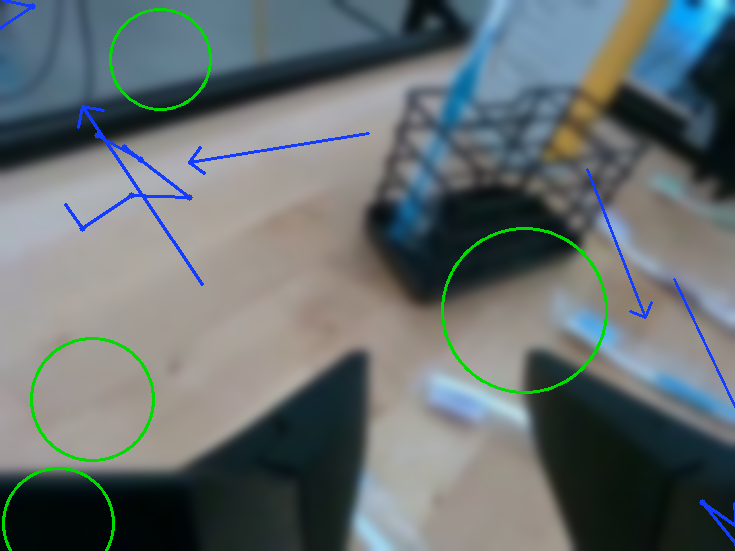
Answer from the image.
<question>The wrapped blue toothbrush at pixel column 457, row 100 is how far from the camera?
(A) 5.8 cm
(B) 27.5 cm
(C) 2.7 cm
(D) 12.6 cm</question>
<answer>B</answer>
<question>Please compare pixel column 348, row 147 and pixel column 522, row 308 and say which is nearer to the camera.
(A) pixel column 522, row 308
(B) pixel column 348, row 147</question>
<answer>A</answer>
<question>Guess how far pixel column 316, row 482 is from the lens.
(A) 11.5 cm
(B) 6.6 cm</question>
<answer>B</answer>
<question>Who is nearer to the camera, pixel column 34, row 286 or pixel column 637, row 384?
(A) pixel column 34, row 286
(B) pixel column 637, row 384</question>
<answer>A</answer>
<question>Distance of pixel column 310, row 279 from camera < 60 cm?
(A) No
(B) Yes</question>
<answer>B</answer>
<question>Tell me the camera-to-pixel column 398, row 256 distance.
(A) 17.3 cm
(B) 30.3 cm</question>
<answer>B</answer>
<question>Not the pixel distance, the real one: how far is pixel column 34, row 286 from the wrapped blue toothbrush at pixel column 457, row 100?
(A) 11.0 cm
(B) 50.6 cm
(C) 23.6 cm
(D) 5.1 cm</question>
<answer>C</answer>
